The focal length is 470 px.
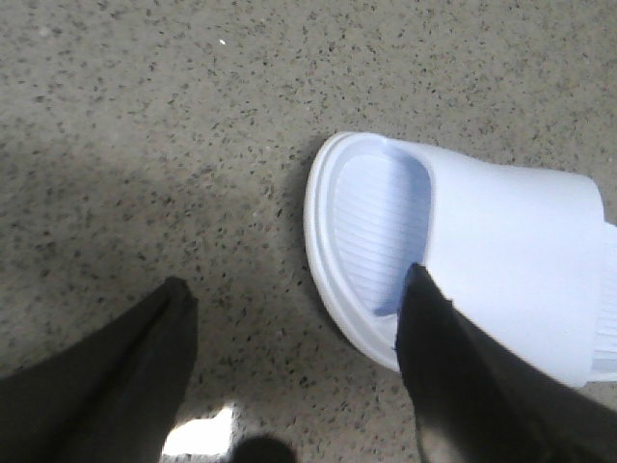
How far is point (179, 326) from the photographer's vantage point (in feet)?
0.322

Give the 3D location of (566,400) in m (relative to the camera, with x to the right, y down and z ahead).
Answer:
(0.039, 0.029, 0.072)

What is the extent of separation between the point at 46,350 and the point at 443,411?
13.9 cm

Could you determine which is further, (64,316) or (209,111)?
(209,111)

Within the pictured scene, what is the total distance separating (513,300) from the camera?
0.635 ft

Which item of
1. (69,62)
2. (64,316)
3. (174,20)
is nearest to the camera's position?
(64,316)

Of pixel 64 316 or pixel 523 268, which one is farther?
pixel 523 268

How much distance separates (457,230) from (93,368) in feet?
0.509

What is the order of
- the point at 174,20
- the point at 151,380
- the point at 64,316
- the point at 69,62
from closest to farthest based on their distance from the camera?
the point at 151,380 → the point at 64,316 → the point at 69,62 → the point at 174,20

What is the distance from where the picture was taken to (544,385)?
0.247ft

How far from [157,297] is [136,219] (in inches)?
3.75

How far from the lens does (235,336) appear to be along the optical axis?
19.1 cm

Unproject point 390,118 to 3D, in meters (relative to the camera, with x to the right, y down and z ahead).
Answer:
(0.043, -0.048, 0.247)

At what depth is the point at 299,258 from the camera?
210mm

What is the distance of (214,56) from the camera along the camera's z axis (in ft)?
0.709

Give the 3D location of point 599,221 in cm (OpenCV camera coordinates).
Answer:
(12.1, 0.5, 19.8)

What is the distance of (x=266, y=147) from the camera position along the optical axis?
21.6 centimetres

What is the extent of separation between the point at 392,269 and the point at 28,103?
0.160 m

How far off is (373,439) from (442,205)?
0.340 ft

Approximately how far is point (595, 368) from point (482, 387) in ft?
0.653

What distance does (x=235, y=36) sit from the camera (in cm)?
22.3

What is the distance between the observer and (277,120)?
0.221 m
